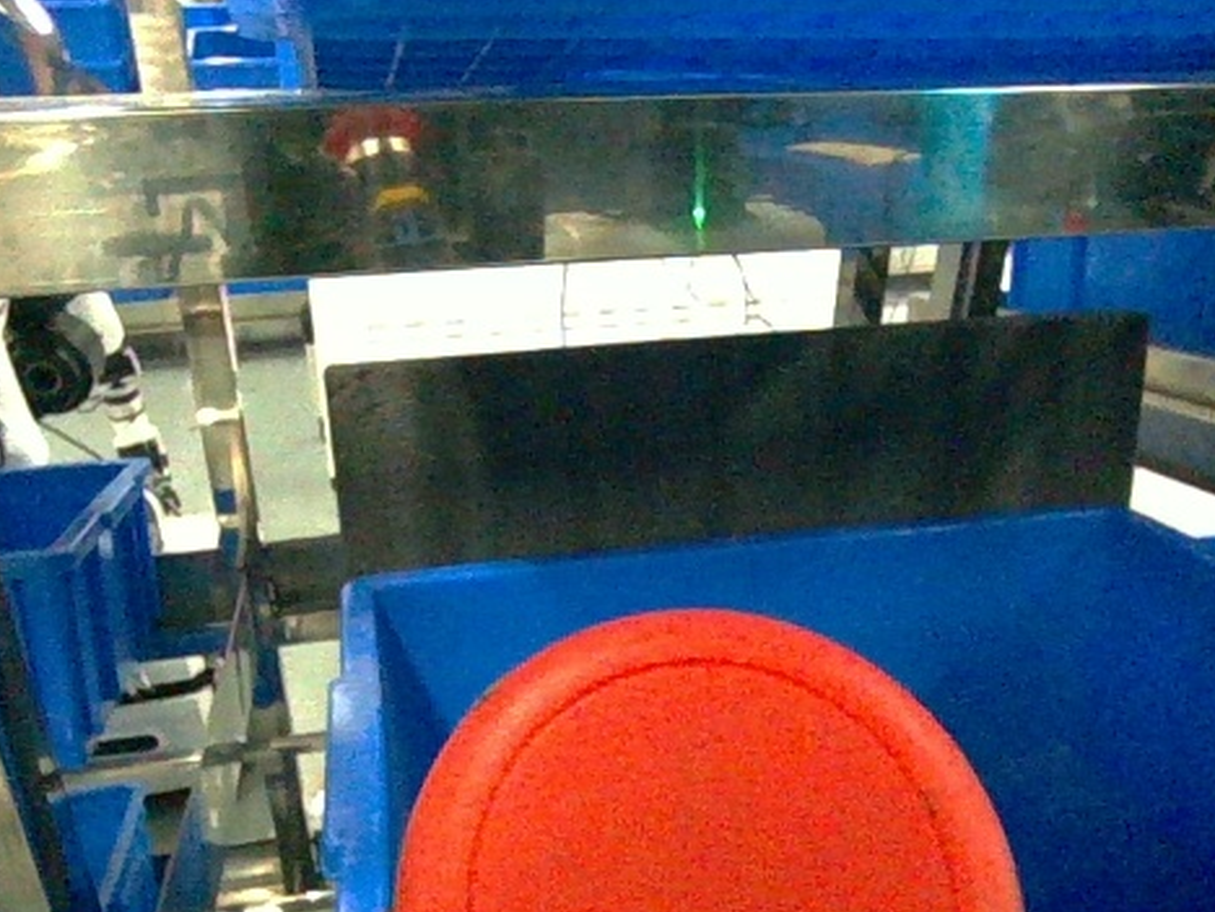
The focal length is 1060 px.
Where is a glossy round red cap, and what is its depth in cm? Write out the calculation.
Pixel: (710, 910)
Edges: (401, 880), (1013, 880)
Size in the image = 1013 − 401 = 612 px
True size ≈ 3.9 cm
Distance = focal length × true size ÷ size in the image = 1060 × 3.9 ÷ 612 = 6.8 cm
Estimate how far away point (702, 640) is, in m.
0.068
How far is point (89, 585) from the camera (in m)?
0.789
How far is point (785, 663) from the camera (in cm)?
6.8
